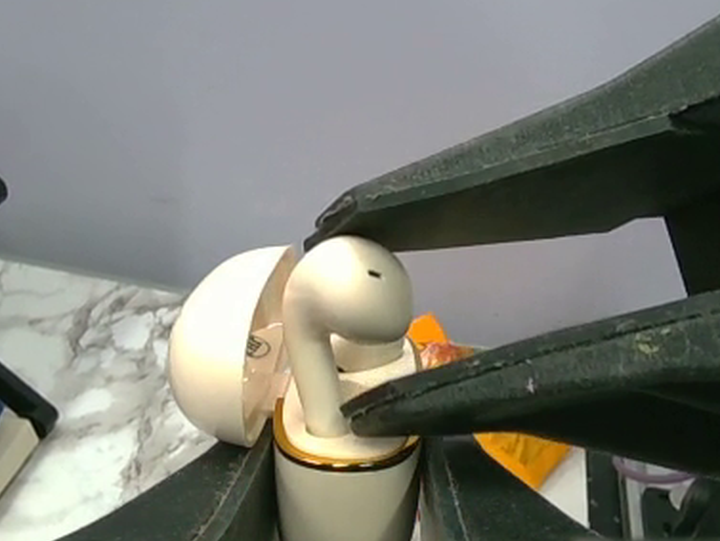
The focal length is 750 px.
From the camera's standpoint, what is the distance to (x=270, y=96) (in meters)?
0.704

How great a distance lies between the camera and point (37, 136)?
777 millimetres

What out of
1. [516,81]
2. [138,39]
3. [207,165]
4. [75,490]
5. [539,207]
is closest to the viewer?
[539,207]

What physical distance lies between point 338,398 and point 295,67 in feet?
2.011

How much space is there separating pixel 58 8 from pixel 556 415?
2.342 feet

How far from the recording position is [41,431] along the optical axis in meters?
0.592

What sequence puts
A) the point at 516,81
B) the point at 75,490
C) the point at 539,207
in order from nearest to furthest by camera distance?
the point at 539,207, the point at 75,490, the point at 516,81

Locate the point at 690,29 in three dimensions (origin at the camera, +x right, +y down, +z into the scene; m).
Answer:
(0.267, -0.194, 0.605)

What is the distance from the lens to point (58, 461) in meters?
0.582

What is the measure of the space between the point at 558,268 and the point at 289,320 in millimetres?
666

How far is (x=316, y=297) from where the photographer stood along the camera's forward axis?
3.92 inches

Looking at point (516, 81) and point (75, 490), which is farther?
point (516, 81)

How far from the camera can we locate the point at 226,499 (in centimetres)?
9.1

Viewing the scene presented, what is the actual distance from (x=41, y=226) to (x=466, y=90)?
48.9cm

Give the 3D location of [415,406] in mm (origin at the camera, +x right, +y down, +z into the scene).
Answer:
(7, 17, 93)

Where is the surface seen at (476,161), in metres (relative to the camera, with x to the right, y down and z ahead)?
(0.016, -0.014, 0.100)

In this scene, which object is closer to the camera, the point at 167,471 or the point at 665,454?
the point at 665,454

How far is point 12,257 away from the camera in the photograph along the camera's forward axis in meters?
0.858

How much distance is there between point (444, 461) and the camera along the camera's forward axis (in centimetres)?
10.5

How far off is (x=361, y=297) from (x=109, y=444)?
0.558 metres

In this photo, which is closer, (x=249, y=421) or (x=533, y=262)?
(x=249, y=421)

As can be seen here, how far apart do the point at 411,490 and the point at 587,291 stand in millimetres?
671

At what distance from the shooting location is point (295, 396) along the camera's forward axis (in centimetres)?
11.3
